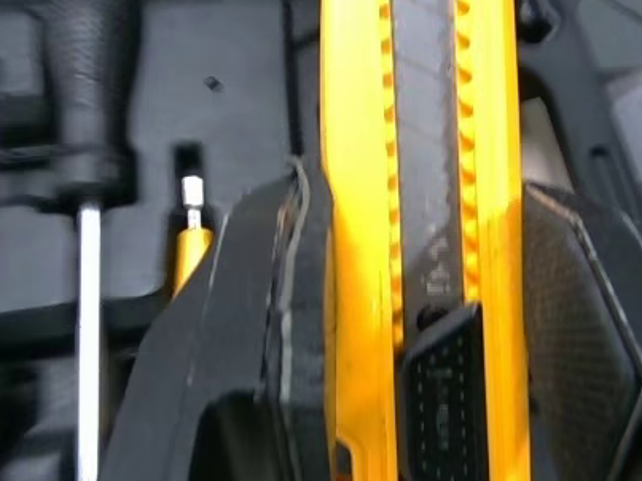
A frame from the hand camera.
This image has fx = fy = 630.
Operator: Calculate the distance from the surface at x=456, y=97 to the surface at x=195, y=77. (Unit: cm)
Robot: 10.0 cm
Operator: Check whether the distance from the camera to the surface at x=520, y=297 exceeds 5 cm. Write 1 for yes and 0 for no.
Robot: 1
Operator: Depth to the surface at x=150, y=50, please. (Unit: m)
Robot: 0.179 m
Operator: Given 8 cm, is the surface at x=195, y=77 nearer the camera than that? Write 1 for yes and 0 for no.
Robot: 0
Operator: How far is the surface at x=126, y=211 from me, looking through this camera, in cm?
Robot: 16.0 cm
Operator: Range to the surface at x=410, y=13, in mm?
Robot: 95 mm
